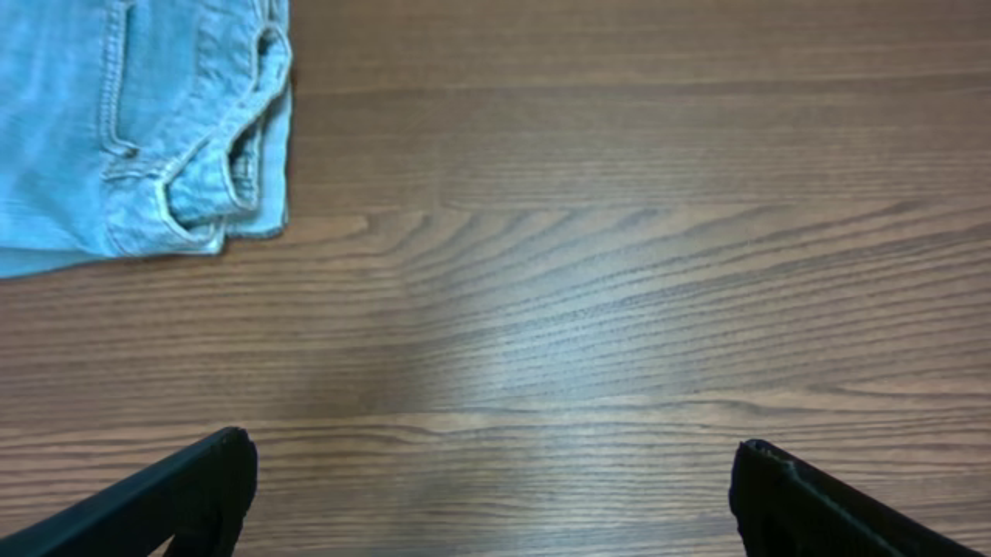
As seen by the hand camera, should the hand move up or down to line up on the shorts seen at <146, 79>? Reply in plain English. Go up to aim at the shorts seen at <146, 79>.
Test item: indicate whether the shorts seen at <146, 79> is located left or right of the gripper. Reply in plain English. I'd say left.
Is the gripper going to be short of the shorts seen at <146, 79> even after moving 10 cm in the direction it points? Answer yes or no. Yes.
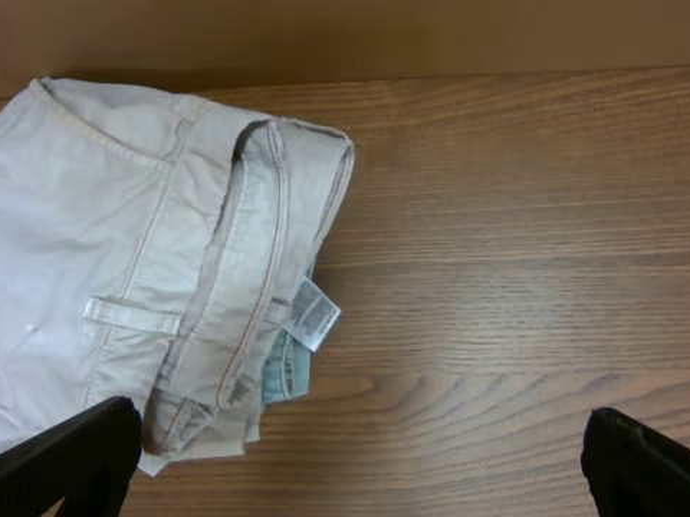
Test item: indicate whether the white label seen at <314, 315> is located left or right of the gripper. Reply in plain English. I'd say left.
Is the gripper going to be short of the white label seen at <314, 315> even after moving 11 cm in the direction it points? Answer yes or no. Yes.
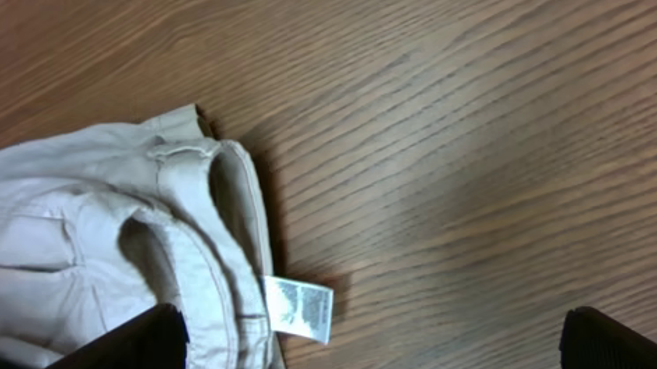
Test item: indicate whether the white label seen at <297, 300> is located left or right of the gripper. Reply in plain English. I'd say left.
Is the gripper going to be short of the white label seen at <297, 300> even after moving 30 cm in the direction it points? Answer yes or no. No.
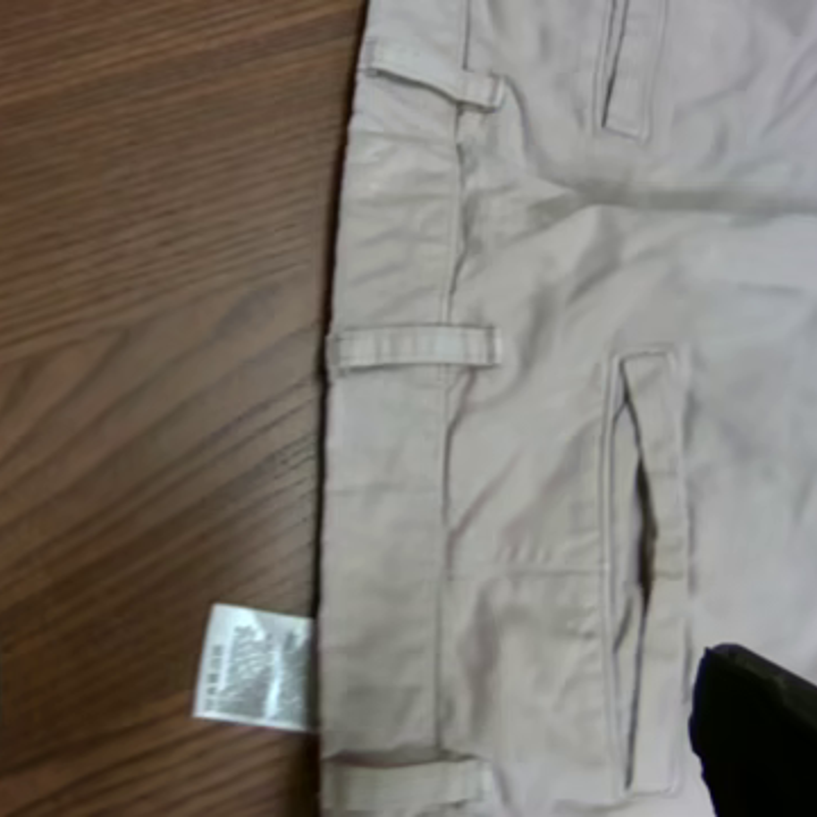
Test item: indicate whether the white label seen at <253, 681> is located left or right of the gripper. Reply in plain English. I'd say left.
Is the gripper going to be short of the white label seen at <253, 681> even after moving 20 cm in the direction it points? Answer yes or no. No.
